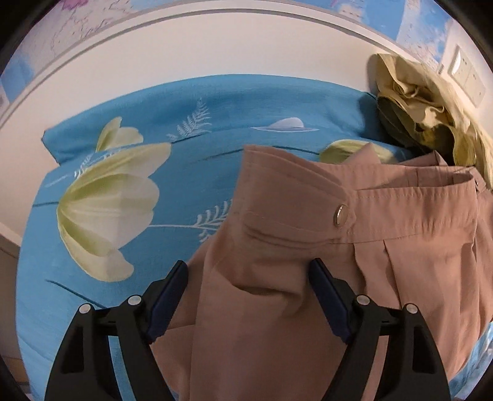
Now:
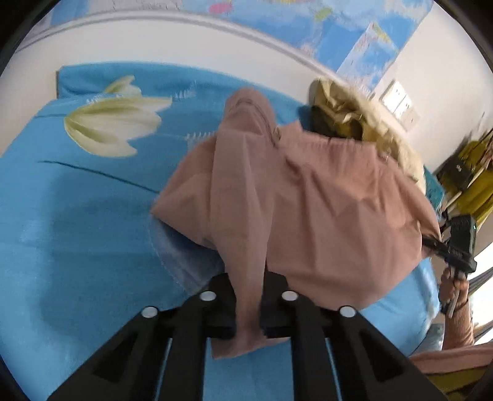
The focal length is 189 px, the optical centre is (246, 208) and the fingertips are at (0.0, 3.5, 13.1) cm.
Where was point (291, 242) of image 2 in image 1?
out of view
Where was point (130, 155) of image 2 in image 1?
[125, 277]
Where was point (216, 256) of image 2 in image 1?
out of view
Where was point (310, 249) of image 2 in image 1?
out of view
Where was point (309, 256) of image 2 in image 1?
out of view
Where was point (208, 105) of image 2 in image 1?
[225, 138]
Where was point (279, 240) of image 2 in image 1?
out of view
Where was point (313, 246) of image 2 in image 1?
out of view
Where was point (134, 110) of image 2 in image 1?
[122, 180]
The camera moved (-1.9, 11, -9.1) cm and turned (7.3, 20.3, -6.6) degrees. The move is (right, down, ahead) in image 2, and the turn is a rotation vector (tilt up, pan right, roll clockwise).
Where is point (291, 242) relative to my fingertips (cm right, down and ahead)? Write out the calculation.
Same point in image 1: out of view, so can't triangulate
Estimated depth ≈ 13.9 cm
Right of the camera = (x - centre x) × depth / focal length = (291 - 246) × 13.9 / 189 = 3.3 cm
Down from the camera = (y - centre y) × depth / focal length = (242 - 208) × 13.9 / 189 = 2.5 cm
Offset = (right, down, depth) - fingertips = (3.3, 2.5, 13.9) - (0.0, 3.5, 13.1) = (3.3, -1.0, 0.8) cm
Between the fingers? maybe
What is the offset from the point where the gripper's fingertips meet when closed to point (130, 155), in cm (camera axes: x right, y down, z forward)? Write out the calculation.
Same point in image 1: (125, 277)
Lens distortion: too large to triangulate
Estimated depth ≈ 16.4 cm
Right of the camera ≈ -12.1 cm
Down from the camera ≈ -5.5 cm
Offset = (right, down, depth) - fingertips = (-12.1, -5.5, 16.4) - (0.0, 3.5, 13.1) = (-12.1, -9.0, 3.3) cm
Between the fingers? no
